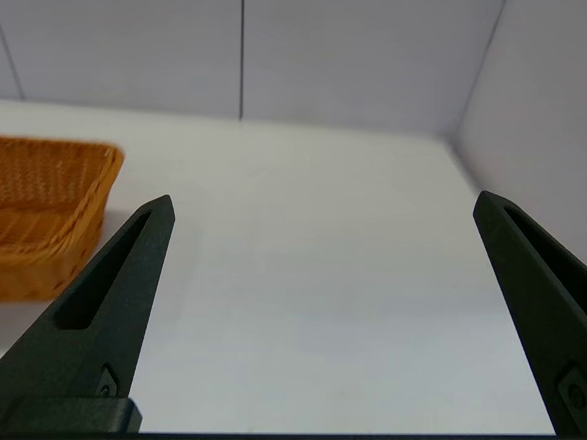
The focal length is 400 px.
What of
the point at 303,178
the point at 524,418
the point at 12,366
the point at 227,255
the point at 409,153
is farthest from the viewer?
the point at 409,153

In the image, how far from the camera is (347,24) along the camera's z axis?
0.630 m

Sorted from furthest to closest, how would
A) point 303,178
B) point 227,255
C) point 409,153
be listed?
point 409,153, point 303,178, point 227,255

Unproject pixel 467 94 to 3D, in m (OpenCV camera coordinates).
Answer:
(0.300, -0.217, 0.684)

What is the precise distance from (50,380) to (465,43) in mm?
724

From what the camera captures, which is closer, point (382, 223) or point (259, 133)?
point (382, 223)

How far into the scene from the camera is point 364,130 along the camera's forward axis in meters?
0.718

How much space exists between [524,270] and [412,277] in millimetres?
334

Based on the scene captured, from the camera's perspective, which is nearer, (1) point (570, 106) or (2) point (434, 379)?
(2) point (434, 379)

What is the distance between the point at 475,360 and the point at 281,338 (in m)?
0.169

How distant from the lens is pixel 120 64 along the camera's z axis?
68.8cm

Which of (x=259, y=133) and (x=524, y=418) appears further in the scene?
(x=259, y=133)

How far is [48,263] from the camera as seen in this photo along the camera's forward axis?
318 millimetres

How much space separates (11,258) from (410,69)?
618mm

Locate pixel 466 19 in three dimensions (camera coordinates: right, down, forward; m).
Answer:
(0.270, -0.313, 0.617)

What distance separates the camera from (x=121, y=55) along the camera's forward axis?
67.7cm

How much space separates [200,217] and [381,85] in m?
0.402

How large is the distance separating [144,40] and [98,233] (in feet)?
1.310

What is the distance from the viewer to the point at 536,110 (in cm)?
50.4

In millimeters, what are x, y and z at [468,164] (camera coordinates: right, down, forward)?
(298, -95, 675)

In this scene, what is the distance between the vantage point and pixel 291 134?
2.244 feet

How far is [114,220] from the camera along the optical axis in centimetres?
46.6

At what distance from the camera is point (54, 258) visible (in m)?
0.320
